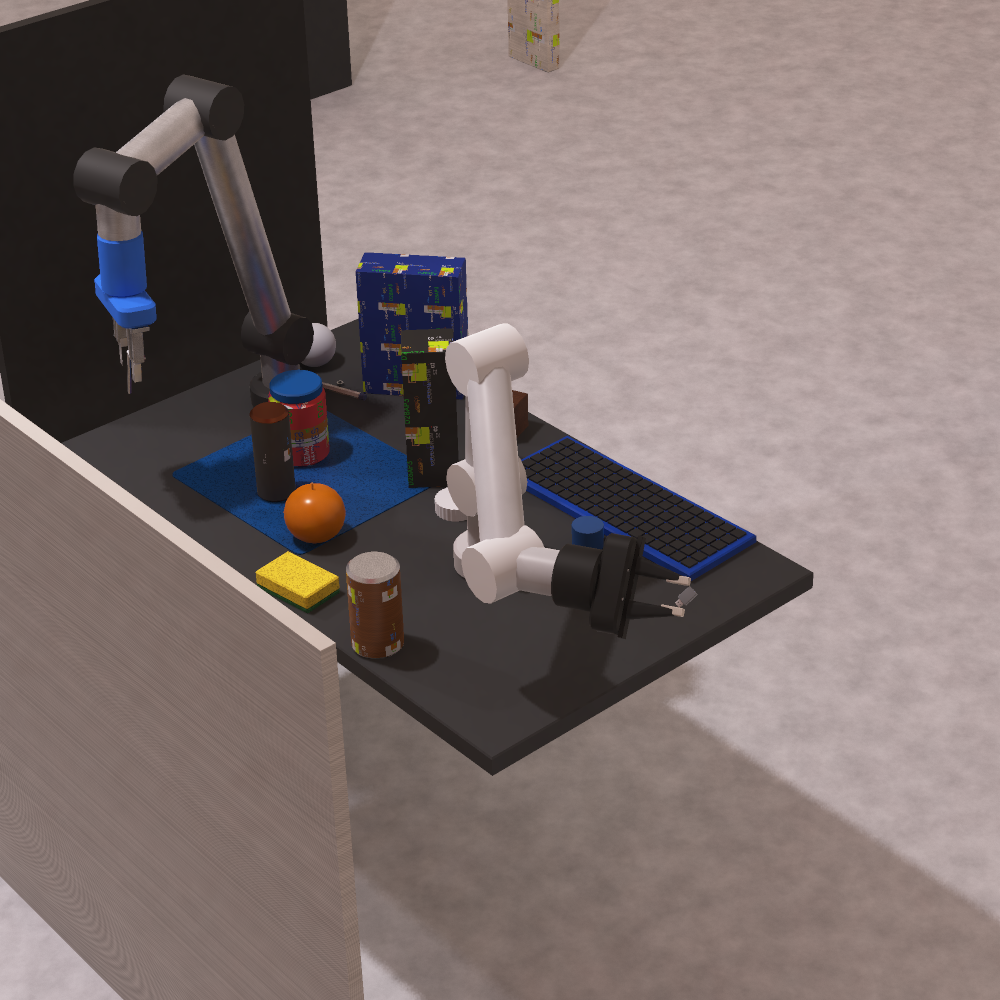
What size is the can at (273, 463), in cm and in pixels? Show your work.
Physical size ≈ 14.1 cm
Opposite edges: (268, 402), (277, 501)
Apparent size = √((277 − 268)² + (501 − 402)²) = 99 px
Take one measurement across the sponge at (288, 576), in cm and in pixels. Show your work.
Physical size ≈ 10.0 cm
Opposite edges: (265, 565), (330, 598)
Apparent size = √((330 − 265)² + (598 − 565)²) = 73 px
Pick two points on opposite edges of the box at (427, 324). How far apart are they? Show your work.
Physical size ≈ 15.8 cm
Opposite edges: (359, 324), (467, 324)
Apparent size = 467 − 359 = 108 px
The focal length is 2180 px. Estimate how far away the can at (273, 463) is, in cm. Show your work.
Distance from the camera = focal length × physical size / apparent size = 2180 × 14.1 / 99 = 310.5 cm
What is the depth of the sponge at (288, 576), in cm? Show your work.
Distance from the camera = focal length × physical size / apparent size = 2180 × 10.0 / 73 = 298.6 cm
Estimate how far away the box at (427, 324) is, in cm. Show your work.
Distance from the camera = focal length × physical size / apparent size = 2180 × 15.8 / 108 = 318.9 cm
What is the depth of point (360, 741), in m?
3.612
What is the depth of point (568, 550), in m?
2.535
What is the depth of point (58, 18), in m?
2.988
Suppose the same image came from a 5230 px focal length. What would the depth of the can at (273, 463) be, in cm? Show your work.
Distance from the camera = focal length × physical size / apparent size = 5230 × 14.1 / 99 = 744.9 cm
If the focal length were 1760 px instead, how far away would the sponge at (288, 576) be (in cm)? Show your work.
Distance from the camera = focal length × physical size / apparent size = 1760 × 10.0 / 73 = 241.1 cm
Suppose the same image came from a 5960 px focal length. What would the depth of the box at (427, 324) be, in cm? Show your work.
Distance from the camera = focal length × physical size / apparent size = 5960 × 15.8 / 108 = 871.9 cm
